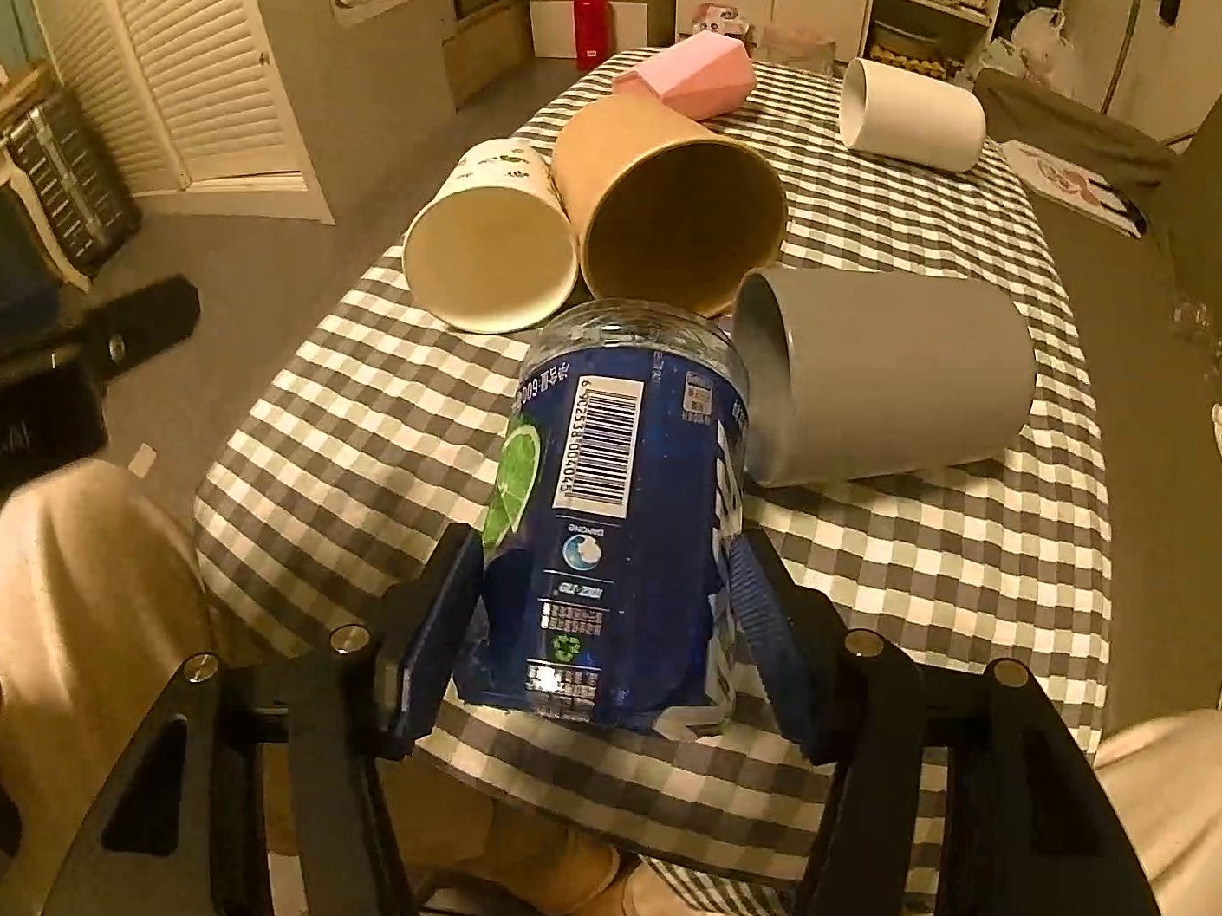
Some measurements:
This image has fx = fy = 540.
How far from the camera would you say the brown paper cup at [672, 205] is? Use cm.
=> 24.6 cm
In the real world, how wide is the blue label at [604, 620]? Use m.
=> 0.054 m
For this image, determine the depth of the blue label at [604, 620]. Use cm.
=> 9.8 cm
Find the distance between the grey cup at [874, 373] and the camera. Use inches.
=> 5.3 in
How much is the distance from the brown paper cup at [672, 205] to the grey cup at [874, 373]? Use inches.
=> 5.8 in
